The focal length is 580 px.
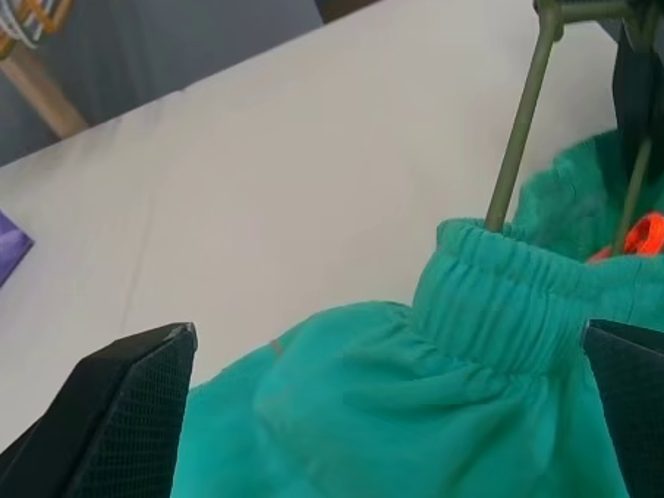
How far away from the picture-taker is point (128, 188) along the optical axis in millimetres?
525

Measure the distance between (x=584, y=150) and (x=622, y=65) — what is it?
0.133 ft

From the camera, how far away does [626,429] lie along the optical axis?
3.39 inches

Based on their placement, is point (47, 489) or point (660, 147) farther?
point (660, 147)

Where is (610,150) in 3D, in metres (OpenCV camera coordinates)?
(0.126, -0.045, 0.259)

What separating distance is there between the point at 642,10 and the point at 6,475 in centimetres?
24.1

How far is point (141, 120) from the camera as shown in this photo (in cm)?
61.9

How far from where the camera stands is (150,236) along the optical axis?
1.490 feet

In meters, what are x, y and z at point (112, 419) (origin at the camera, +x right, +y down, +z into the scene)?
(-0.026, 0.020, 0.068)

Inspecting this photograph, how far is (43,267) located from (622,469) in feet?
1.63

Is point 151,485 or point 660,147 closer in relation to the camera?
point 151,485

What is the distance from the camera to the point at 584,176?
0.26 meters

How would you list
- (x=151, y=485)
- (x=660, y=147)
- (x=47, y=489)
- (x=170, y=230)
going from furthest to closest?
(x=170, y=230), (x=660, y=147), (x=151, y=485), (x=47, y=489)

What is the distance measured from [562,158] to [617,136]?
24 mm

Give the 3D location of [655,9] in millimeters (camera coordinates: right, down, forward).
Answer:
(118, -88, 212)

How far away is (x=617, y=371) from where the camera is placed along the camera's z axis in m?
0.09

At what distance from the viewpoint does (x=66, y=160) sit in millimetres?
626

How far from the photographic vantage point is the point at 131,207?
19.65 inches

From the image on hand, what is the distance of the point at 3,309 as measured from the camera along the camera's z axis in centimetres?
47.0

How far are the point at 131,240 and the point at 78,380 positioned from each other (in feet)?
1.34

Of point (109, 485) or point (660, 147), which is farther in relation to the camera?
point (660, 147)

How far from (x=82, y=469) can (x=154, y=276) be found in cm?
36.8

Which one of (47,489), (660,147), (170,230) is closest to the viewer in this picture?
(47,489)
